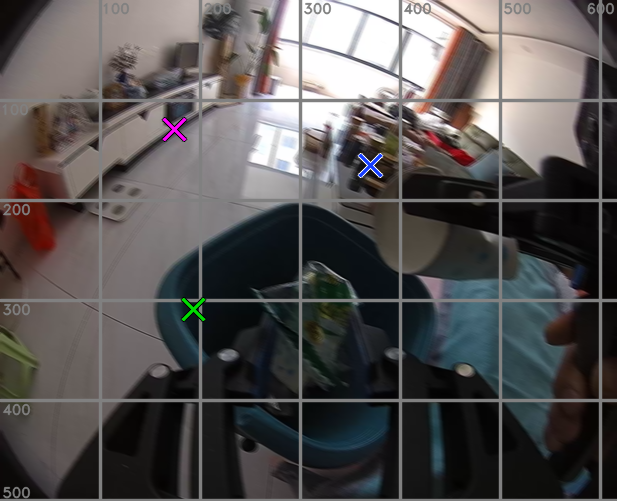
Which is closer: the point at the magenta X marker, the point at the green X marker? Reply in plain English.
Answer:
The point at the green X marker is closer to the camera.
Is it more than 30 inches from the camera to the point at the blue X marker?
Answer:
yes
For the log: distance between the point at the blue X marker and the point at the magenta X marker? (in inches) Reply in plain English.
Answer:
They're about 64.8 inches apart.
